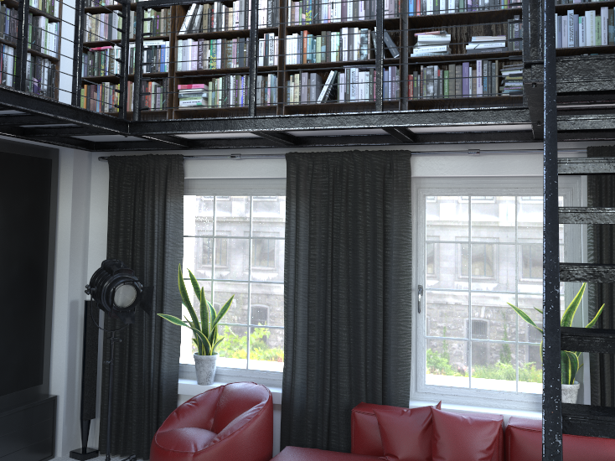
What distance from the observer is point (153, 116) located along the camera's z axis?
19.5 feet

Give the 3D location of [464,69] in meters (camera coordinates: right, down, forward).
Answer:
(1.06, -1.08, 4.96)

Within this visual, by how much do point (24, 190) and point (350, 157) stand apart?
2.47 meters

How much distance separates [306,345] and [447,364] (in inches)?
39.8

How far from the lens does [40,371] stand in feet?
19.1

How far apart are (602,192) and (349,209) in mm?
1696

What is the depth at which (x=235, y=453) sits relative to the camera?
4.81m

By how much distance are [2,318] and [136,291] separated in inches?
41.0

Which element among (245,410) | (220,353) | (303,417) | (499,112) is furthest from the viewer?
(220,353)

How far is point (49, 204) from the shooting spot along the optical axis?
585 cm

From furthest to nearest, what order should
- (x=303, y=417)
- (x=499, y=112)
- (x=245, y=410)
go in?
(x=303, y=417)
(x=245, y=410)
(x=499, y=112)

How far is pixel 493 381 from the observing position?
5.30 metres

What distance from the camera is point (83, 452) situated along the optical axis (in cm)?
589

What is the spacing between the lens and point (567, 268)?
222cm

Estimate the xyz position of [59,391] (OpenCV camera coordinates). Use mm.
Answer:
(-1966, 1265, 5940)

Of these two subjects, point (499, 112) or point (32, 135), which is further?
point (32, 135)

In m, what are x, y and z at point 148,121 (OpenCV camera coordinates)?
(-1.07, -0.73, 4.93)

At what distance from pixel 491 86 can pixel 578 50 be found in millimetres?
589

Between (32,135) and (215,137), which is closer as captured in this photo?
(32,135)

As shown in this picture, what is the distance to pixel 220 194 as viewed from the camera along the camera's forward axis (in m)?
5.93

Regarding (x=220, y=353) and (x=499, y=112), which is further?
(x=220, y=353)

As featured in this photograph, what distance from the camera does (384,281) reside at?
209 inches

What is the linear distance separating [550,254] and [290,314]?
3999mm
